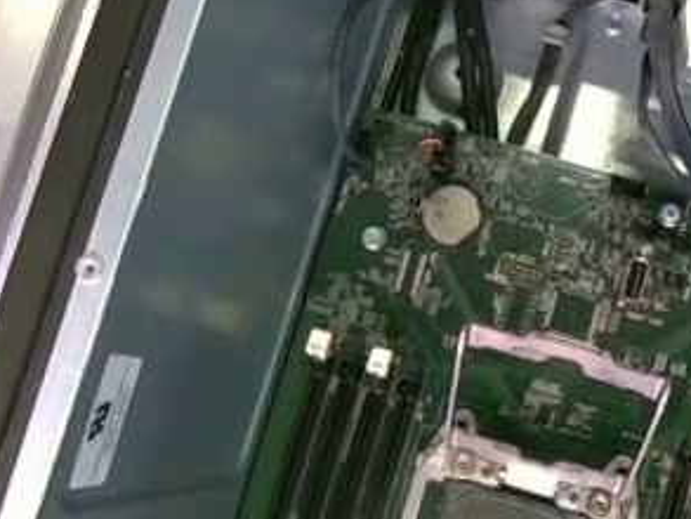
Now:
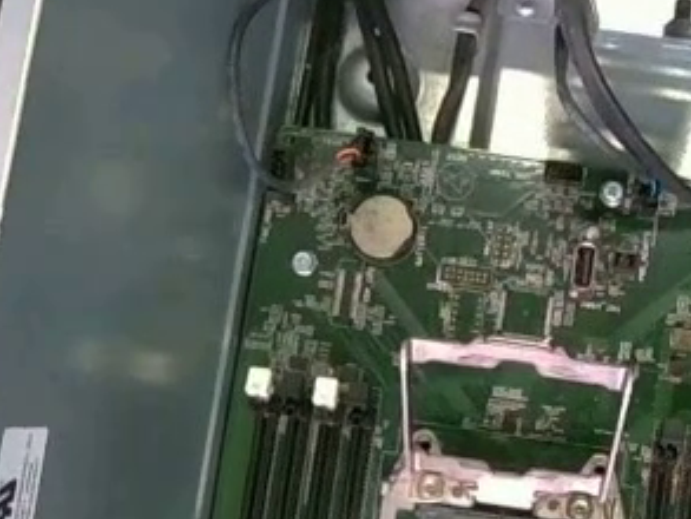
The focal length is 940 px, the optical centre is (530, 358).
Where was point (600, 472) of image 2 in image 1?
[622, 473]
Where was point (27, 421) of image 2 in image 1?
[127, 350]
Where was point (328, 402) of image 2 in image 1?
[380, 371]
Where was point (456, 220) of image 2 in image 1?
[521, 219]
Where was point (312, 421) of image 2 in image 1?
[361, 386]
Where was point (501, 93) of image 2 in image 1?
[577, 104]
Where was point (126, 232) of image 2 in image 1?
[232, 191]
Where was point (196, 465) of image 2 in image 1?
[249, 412]
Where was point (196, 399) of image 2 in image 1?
[258, 351]
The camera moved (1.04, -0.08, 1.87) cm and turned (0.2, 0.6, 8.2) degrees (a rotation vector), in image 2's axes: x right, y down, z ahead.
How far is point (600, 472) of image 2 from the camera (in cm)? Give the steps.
In image 1: (622, 473)
Lens distortion: small
Corrected for the turn = (622, 473) rotated by (-0.2, -0.6, -8.2) degrees = (628, 463)
Parallax in x = 628 - 600 = 28 px
Pixels from centre = 628 - 530 = 98 px
Depth = (focal length * move right - pixels from centre * move ahead) / parallax = (940 * 1.04 - 98 * 1.87) / 28 = (977.6 - 183.26) / 28 = 794.34 / 28 = 28.4 cm
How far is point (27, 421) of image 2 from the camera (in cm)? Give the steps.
In image 1: (127, 350)
Lens distortion: small
Corrected for the turn = (127, 350) rotated by (-0.2, -0.6, -8.2) degrees = (119, 412)
Parallax in x = 119 - 27 = 92 px
Pixels from centre = 119 - 530 = -411 px
Depth = (focal length * move right - pixels from centre * move ahead) / parallax = (940 * 1.04 - (-411) * 1.87) / 92 = (977.6 - (-768.57)) / 92 = 1746.17 / 92 = 19.0 cm
